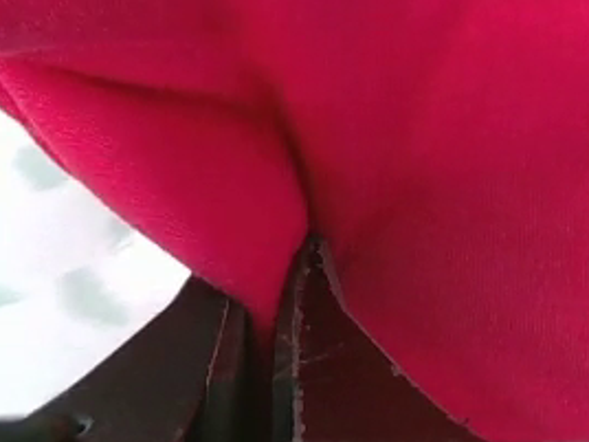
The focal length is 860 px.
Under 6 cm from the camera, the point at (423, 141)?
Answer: nope
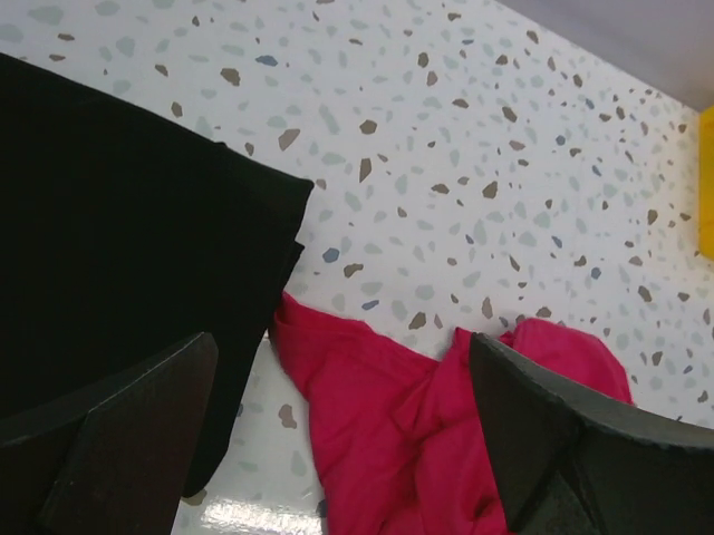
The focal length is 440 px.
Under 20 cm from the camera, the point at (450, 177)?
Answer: nope
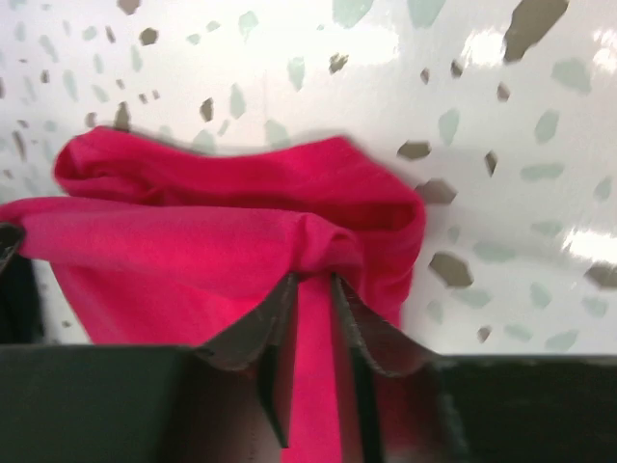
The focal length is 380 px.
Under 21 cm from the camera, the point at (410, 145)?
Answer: yep
